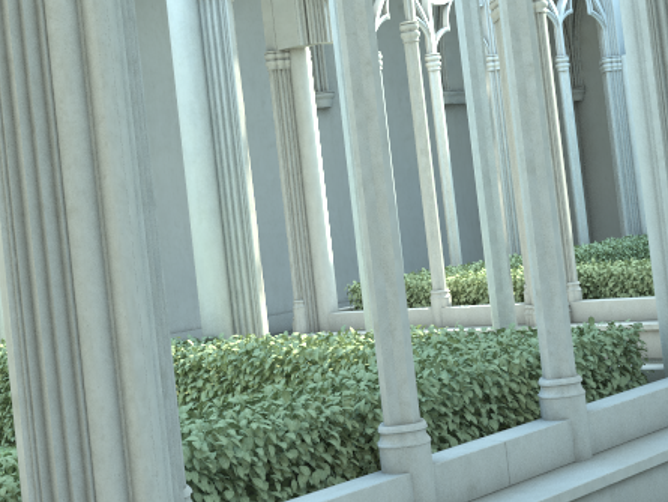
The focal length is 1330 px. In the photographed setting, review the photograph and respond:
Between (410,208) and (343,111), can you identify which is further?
(410,208)

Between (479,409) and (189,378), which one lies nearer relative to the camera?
(479,409)

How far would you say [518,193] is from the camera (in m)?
14.9

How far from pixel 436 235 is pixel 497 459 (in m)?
9.44

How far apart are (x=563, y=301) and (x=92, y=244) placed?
10.2ft

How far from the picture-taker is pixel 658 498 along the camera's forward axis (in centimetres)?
715

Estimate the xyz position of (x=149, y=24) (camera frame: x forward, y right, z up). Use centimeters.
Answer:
(2123, -294, 361)

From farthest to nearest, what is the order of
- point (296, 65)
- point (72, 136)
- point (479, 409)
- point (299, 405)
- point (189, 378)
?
point (296, 65), point (189, 378), point (479, 409), point (299, 405), point (72, 136)

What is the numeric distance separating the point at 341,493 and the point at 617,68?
18.2m

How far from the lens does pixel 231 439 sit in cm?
607

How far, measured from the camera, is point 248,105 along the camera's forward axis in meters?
22.6

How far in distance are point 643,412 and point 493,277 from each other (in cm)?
211

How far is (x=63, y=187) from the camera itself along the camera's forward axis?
494cm

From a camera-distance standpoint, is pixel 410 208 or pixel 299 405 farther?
pixel 410 208

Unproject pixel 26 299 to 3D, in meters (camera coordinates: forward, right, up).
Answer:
(4.93, -1.12, -0.17)

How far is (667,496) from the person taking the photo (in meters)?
7.22

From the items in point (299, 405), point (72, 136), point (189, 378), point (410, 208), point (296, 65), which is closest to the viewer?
point (72, 136)

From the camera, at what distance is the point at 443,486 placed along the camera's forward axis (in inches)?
252

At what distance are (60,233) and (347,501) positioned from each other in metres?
1.87

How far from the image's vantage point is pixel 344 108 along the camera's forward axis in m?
10.4

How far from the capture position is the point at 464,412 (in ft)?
23.8

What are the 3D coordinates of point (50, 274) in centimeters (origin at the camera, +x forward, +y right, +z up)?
(493, -103, -8)

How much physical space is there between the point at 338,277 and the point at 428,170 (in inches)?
316
